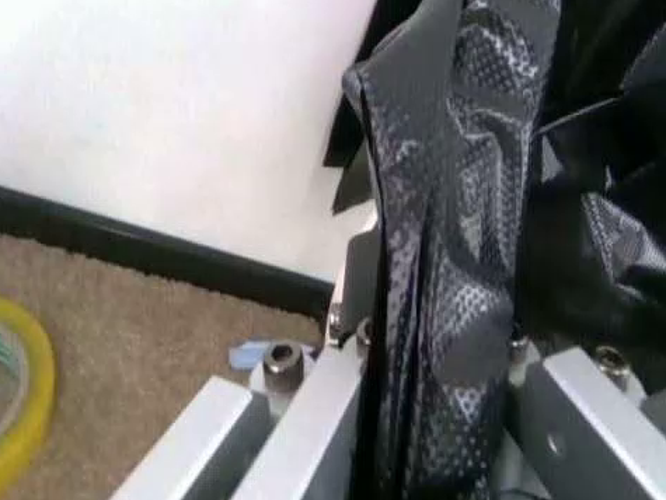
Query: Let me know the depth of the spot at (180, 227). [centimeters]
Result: 48.6 cm
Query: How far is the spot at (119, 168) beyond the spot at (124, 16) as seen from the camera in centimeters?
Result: 9.6 cm
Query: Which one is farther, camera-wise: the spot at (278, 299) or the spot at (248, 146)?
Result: the spot at (278, 299)
